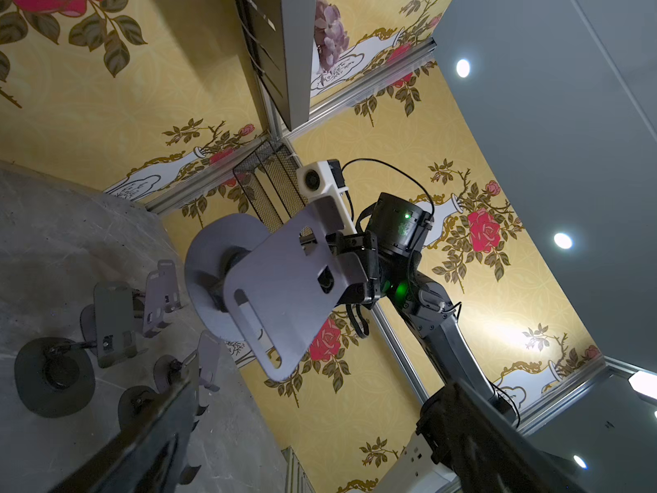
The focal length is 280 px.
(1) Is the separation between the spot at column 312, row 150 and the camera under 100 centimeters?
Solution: yes
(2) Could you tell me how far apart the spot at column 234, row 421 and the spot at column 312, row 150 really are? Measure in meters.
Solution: 0.673
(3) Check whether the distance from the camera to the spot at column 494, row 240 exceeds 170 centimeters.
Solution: no
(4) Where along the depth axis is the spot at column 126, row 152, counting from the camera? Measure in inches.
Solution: 19.8
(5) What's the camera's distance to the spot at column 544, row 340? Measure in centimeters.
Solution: 85.6
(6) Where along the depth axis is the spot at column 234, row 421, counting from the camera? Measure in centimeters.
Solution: 57.3
